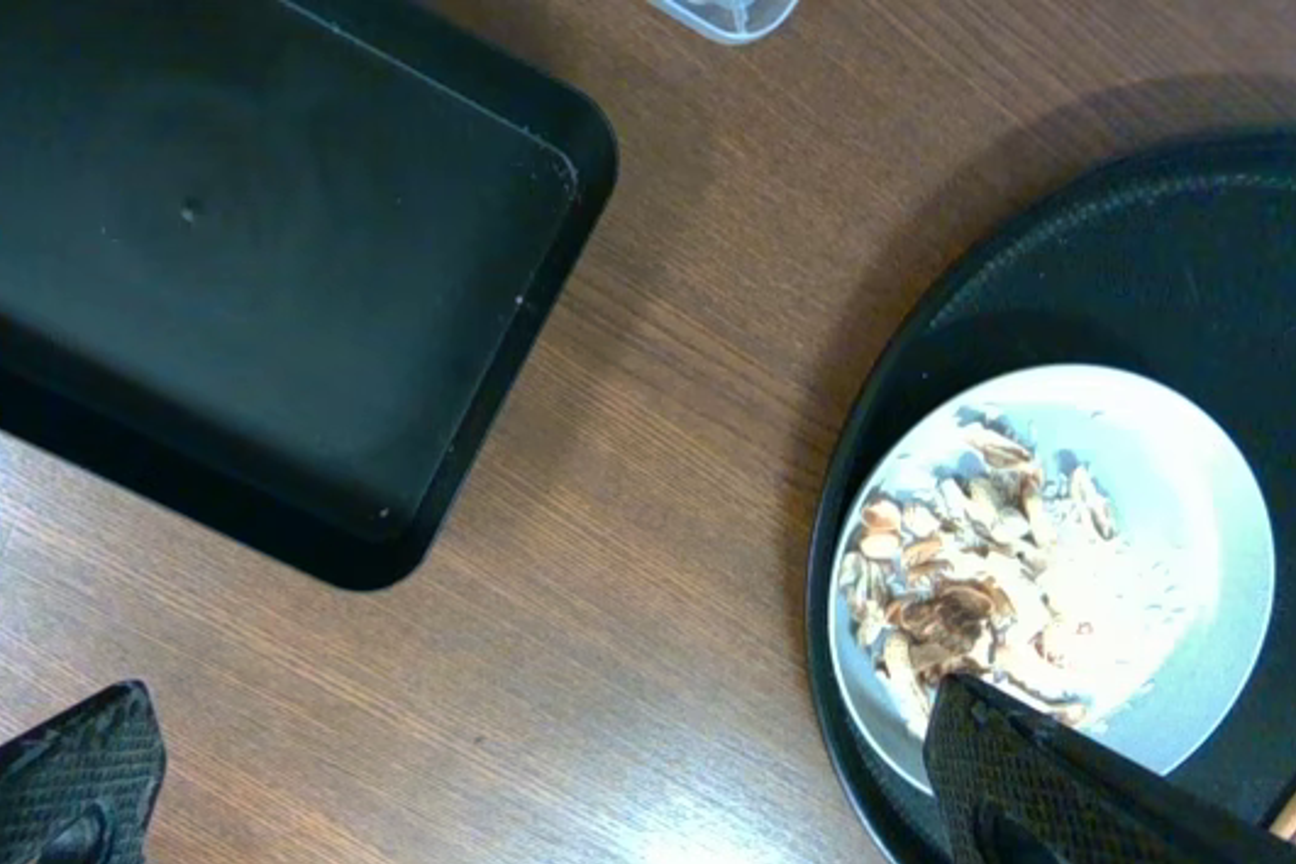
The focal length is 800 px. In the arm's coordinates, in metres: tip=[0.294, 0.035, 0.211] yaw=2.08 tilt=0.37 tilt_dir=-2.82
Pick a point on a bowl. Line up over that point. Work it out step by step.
Bowl: at (1094, 416)
Going straight down, the gripper lands at: (509, 476)
Error right in the picture ≈ 0.239 m
Error up in the picture ≈ 0.026 m
Picture right, in the arm's axes = (cos(yaw), sin(yaw)) = (cos(2.08), sin(2.08)) = (-0.487, 0.873)
Picture up, in the arm's axes = (-sin(yaw), cos(yaw)) = (-0.873, -0.487)
Move = error right · picture right + error up · picture up = 0.239 · (-0.487, 0.873) + 0.026 · (-0.873, -0.487) = (-0.139, 0.196) m
Goal = tip + move = (0.294, 0.035) + (-0.139, 0.196) = (0.155, 0.231) m
Length of the move = √((-0.139)² + 0.196²) = 0.240 m
Lined up already (within 0.02 m)? 0.240 ≥ 0.02, so no
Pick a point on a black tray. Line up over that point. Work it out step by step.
Black tray: at (220, 211)
Going straight down, the gripper lands at: (509, 476)
Error right in the picture ≈ -0.107 m
Error up in the picture ≈ 0.099 m
Picture right, in the arm's axes = (cos(yaw), sin(yaw)) = (cos(2.08), sin(2.08)) = (-0.487, 0.873)
Picture up, in the arm's axes = (-sin(yaw), cos(yaw)) = (-0.873, -0.487)
Move = error right · picture right + error up · picture up = -0.107 · (-0.487, 0.873) + 0.099 · (-0.873, -0.487) = (-0.034, -0.142) m
Goal = tip + move = (0.294, 0.035) + (-0.034, -0.142) = (0.260, -0.107) m
Length of the move = √((-0.034)² + (-0.142)²) = 0.146 m
Lined up already (within 0.02 m)? 0.146 ≥ 0.02, so no
